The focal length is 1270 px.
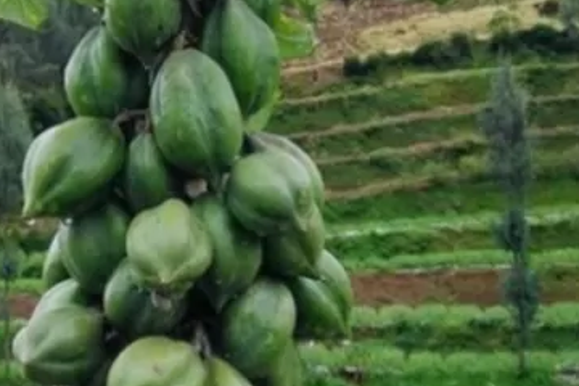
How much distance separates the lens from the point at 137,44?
69.0 inches

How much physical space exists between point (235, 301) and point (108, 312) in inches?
6.9

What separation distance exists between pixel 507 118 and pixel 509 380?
8556 mm

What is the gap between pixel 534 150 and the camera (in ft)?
145

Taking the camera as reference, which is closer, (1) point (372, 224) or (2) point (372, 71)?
(1) point (372, 224)

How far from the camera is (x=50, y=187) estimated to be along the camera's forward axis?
173cm

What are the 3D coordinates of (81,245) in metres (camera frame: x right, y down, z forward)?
(-0.29, 0.07, 1.79)

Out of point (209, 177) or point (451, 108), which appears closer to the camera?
point (209, 177)

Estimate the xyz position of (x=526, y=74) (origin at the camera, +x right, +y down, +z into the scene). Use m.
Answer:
(8.75, -4.40, 48.02)

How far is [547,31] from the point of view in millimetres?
50161

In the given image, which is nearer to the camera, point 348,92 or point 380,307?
point 380,307

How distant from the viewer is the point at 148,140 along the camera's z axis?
1745 millimetres

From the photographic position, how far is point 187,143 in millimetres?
1675

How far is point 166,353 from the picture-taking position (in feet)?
5.46

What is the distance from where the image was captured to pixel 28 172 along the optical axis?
5.96 ft

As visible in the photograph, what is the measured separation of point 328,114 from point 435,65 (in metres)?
5.27

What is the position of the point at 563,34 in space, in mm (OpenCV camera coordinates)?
(10604, -6172, 50355)

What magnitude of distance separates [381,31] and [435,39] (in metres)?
3.23

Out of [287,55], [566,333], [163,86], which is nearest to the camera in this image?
[163,86]

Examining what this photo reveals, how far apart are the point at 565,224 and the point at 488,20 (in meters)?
15.1

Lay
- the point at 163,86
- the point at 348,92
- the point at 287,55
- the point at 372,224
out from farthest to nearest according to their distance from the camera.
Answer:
the point at 348,92 → the point at 372,224 → the point at 287,55 → the point at 163,86

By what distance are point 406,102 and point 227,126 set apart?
1867 inches

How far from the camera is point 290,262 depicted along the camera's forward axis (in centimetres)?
184
